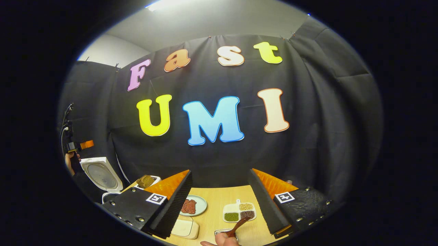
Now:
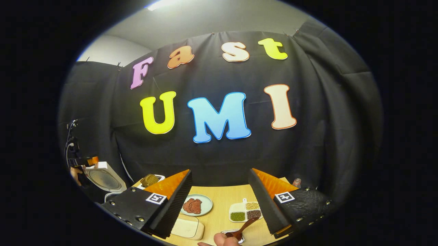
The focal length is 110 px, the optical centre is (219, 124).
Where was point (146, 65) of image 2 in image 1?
[143, 67]
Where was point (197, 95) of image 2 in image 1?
[192, 99]
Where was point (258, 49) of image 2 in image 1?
[253, 53]
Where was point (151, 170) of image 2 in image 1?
[147, 171]
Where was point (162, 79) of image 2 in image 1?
[158, 82]
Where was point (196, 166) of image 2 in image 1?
[191, 168]
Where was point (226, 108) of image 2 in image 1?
[220, 111]
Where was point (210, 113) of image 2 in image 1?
[204, 116]
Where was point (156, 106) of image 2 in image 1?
[152, 109]
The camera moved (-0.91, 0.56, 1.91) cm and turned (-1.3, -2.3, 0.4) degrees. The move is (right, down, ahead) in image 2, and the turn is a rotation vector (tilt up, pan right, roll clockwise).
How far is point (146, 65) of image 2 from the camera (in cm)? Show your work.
Same point in image 1: (143, 67)
Lens distortion: too large to triangulate
Depth by eye ≈ 64.9 cm
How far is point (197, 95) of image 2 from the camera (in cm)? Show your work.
Same point in image 1: (192, 99)
Lens distortion: too large to triangulate
Depth by eye ≈ 60.8 cm
